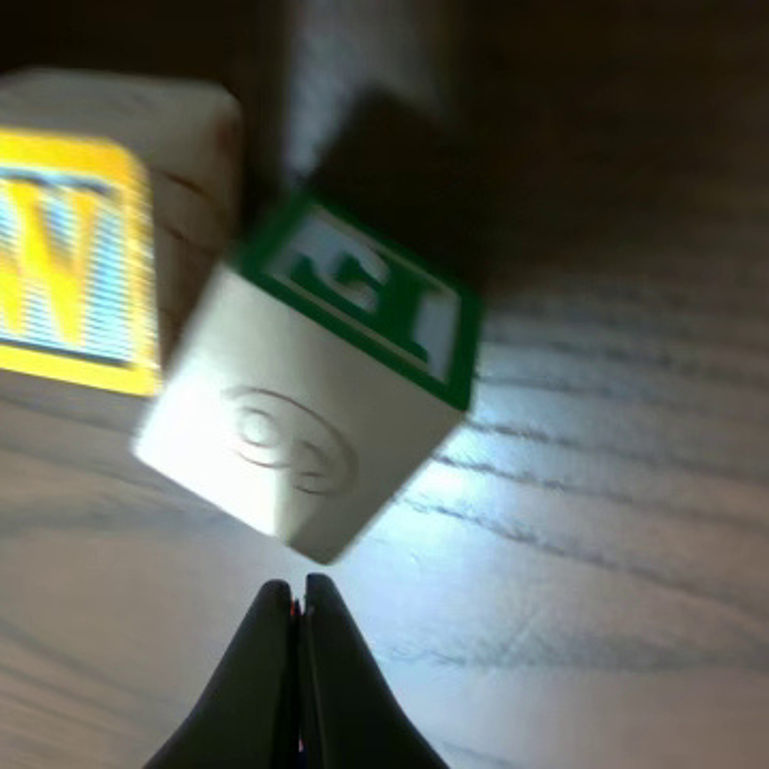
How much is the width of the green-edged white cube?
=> about 2.9 cm
